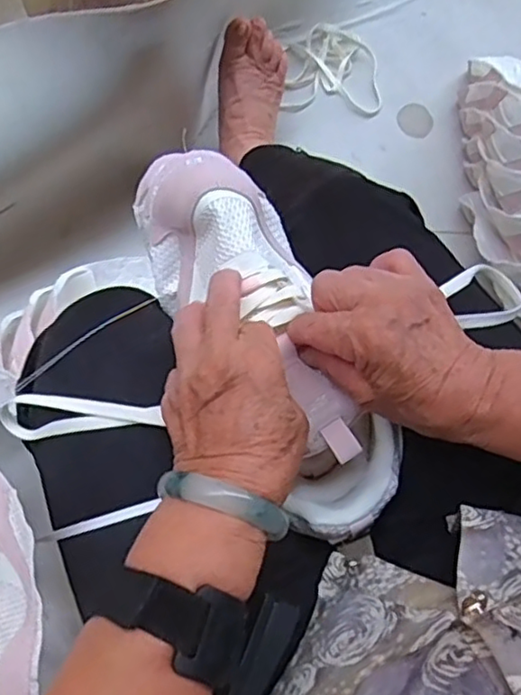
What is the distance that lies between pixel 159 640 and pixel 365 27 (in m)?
0.841

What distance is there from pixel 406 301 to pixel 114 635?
0.206 metres

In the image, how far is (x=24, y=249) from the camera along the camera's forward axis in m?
0.791

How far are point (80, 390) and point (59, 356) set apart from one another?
0.034 m

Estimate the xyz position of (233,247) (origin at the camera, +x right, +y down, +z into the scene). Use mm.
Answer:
(-16, -61, 385)

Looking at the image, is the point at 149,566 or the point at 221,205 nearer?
the point at 149,566

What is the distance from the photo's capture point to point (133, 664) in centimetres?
24.8

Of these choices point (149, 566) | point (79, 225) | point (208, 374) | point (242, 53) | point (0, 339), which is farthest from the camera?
point (79, 225)

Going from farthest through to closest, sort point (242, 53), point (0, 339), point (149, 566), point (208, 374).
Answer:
point (242, 53) → point (0, 339) → point (208, 374) → point (149, 566)

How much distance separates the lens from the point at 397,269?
1.197 ft

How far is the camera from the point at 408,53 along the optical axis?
865 millimetres

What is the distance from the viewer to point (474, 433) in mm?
321

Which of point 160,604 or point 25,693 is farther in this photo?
point 25,693

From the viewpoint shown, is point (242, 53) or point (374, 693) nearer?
point (374, 693)

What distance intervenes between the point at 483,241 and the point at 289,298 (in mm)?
449

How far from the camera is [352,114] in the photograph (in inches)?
33.29

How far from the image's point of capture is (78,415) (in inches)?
14.84

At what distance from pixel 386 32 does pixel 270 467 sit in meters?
0.769

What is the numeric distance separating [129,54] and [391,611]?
1.773ft

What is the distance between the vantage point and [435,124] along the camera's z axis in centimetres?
83.9

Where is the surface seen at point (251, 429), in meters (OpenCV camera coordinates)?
(-0.004, 0.039, 0.305)

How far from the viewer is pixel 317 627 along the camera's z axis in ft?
1.149

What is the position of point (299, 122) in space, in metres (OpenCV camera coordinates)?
(0.052, -0.297, 0.828)
